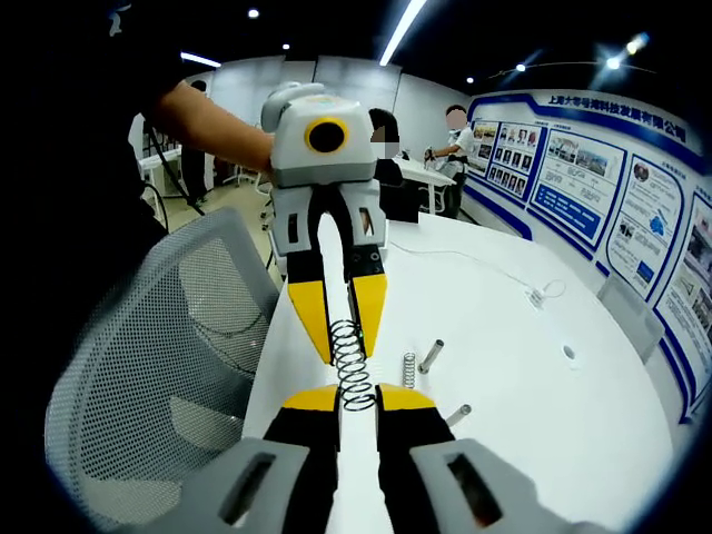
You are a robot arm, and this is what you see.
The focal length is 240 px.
> Are the camera and the small spare spring at [409, 368] separated by more than 100 mm?
yes
> Are the camera and point [504, 334] separated by more than 600 mm?
no
> Are the camera and point [219, 361] separated by more than 100 mm?
yes
> Are the camera and point [180, 369] separated by more than 120 mm?
yes
> Are the camera and point [485, 260] separated by more than 1400 mm?
no
> Are the camera and point [477, 128] separated by more than 5000 mm?
no
> Depth to point [188, 273], please. Use a full sentence.
In camera coordinates, point [188, 273] has a depth of 219 mm.
> Measure point [180, 369] to the small spare spring at [409, 368], straight line. Use a full sentence.
The 3D distance between point [180, 369] and the small spare spring at [409, 368] comes to 282 mm.
